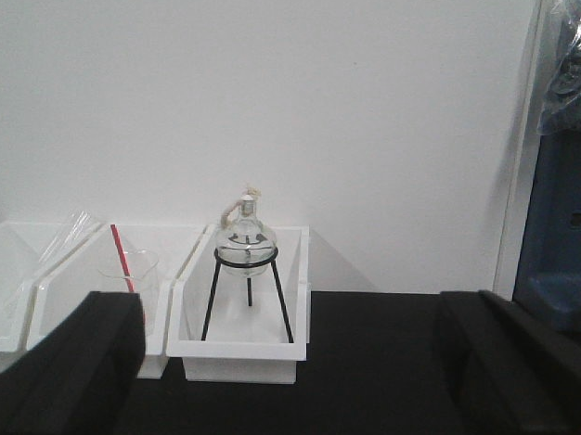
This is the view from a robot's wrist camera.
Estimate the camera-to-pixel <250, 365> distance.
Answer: 527 mm
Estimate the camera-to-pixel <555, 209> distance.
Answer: 646 mm
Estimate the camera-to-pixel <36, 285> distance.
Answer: 541 mm
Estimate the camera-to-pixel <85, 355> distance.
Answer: 87 mm
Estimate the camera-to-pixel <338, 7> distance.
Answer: 586 mm
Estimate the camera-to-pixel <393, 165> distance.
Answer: 660 mm
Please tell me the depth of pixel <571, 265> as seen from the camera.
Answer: 675 mm
